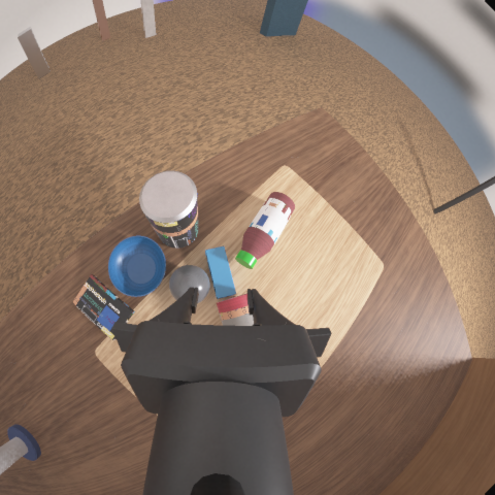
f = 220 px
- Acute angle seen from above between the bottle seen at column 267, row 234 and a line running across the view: 58 deg
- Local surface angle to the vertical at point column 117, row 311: 90 deg
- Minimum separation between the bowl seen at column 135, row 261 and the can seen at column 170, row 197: 0.4 inches
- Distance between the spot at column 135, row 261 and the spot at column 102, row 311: 3.8 inches
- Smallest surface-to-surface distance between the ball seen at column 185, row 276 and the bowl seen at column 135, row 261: 0.4 inches
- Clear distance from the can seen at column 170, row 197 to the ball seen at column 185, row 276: 1.3 inches
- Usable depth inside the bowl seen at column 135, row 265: 1.1 inches
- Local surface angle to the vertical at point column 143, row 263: 90 deg
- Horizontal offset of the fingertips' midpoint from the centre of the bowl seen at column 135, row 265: 4.7 inches
